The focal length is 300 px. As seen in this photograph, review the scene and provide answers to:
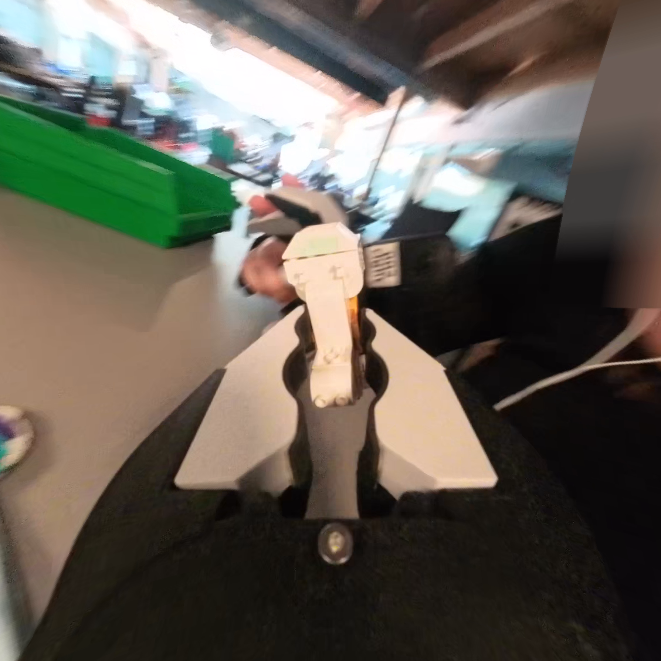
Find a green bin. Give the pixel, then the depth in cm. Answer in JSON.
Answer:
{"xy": [100, 177], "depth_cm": 40.1}

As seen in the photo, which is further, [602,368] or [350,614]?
[602,368]

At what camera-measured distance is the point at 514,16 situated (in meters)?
3.178

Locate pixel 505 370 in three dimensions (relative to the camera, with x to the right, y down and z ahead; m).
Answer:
(0.171, 0.040, 0.282)

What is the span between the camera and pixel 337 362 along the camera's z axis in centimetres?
12.7

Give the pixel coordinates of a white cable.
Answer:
(580,370)

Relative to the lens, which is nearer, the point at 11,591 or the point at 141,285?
the point at 11,591

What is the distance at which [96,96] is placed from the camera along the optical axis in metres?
3.459

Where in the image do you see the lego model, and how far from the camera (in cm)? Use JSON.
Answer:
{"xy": [330, 350], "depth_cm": 12.9}

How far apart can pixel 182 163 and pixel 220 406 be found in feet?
2.079

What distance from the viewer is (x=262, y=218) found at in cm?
19.7

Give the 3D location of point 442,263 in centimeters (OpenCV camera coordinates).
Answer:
(9.5, -5.6, 25.0)

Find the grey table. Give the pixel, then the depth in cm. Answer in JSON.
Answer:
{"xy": [100, 311], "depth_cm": 27.2}

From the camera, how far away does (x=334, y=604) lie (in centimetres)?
4.2

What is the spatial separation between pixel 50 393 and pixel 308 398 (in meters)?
0.174

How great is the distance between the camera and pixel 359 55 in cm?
486.9

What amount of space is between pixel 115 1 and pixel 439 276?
22.997ft

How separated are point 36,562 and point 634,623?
287 millimetres

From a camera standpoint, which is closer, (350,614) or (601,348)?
(350,614)

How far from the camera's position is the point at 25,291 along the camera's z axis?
0.261m

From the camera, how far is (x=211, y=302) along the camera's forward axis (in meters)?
0.357
